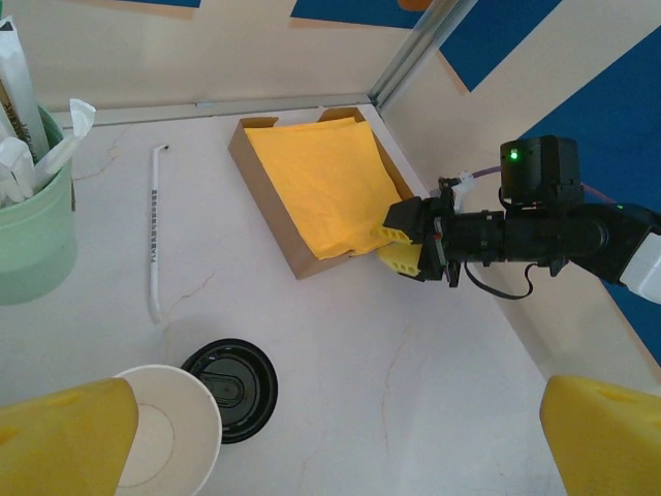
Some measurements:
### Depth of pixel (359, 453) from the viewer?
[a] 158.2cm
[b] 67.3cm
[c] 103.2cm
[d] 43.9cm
[d] 43.9cm

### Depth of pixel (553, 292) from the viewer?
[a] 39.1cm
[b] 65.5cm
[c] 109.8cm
[b] 65.5cm

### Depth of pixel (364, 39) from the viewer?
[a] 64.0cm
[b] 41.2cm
[a] 64.0cm

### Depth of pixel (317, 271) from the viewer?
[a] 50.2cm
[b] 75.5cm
[a] 50.2cm

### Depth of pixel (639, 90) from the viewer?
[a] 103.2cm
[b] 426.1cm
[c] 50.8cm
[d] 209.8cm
[c] 50.8cm

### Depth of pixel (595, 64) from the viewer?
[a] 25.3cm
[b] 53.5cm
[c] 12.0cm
[b] 53.5cm

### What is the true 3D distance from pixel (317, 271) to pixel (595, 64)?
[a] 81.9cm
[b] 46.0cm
[b] 46.0cm

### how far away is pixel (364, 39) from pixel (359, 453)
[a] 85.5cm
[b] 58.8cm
[b] 58.8cm

